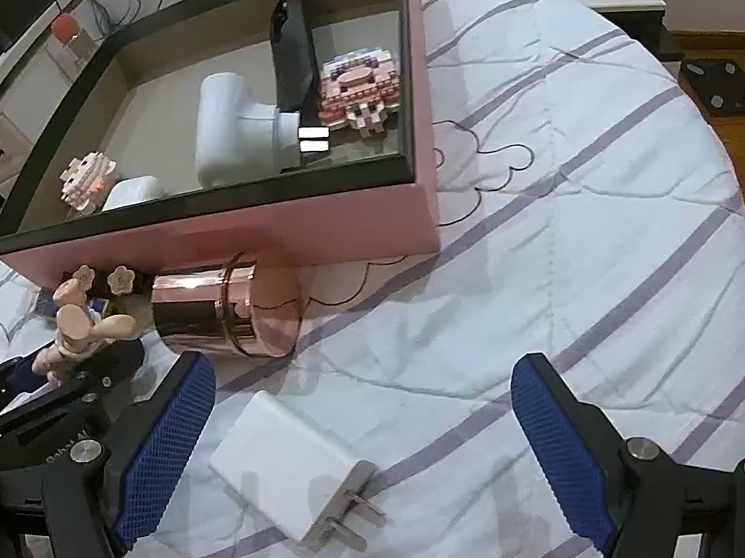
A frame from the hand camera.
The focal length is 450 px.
Q1. Would a 0.02 m gap between the fingers be too small for the rose-gold cylinder?
A1. yes

Q2. Direction check: does moving the rose-gold cylinder to the box at (359, 203) mean going left or right in the image?
A2. right

Q3. To place the box at (359, 203) at the rose-gold cylinder, would a person move it down or up in the picture?
A3. down

Q4. Tell me the move, in the camera's own directions (left/right, up/down, forward/back), that brings the rose-gold cylinder at (241, 306) to where the white charger at (278, 461) is.
A4. right 0.015 m, down 0.053 m and back 0.020 m

